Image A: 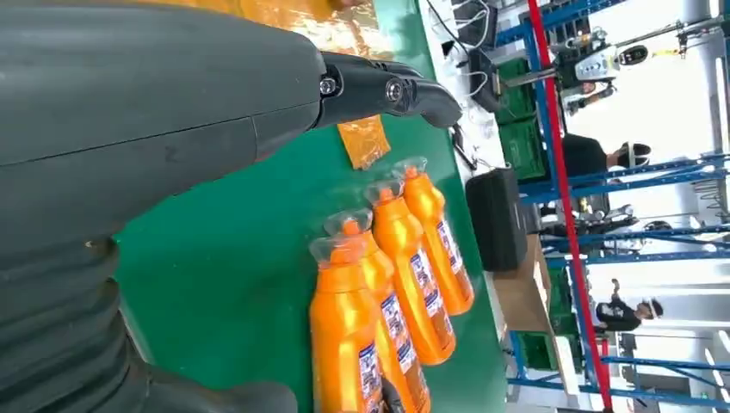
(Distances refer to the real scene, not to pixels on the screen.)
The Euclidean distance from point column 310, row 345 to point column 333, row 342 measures 4.5 cm.
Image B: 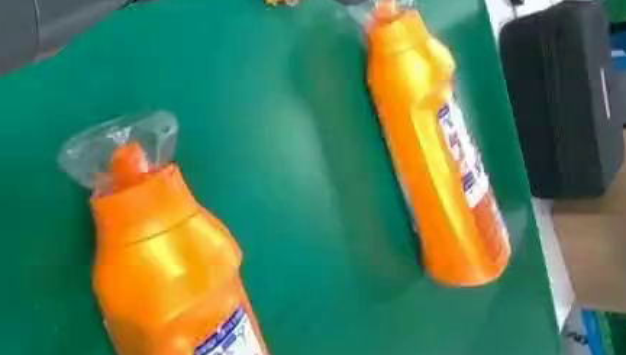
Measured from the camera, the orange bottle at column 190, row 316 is 29.1 cm away.
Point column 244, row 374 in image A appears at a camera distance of 32.2 cm.
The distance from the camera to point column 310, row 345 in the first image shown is 38.7 cm.
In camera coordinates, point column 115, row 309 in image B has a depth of 28.4 cm.
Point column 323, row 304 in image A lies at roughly 36.6 cm from the camera.
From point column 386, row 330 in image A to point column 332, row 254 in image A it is 10.7 cm.
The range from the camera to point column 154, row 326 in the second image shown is 28.4 cm.
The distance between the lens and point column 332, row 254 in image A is 38.2 cm.
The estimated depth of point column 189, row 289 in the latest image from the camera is 28.9 cm.
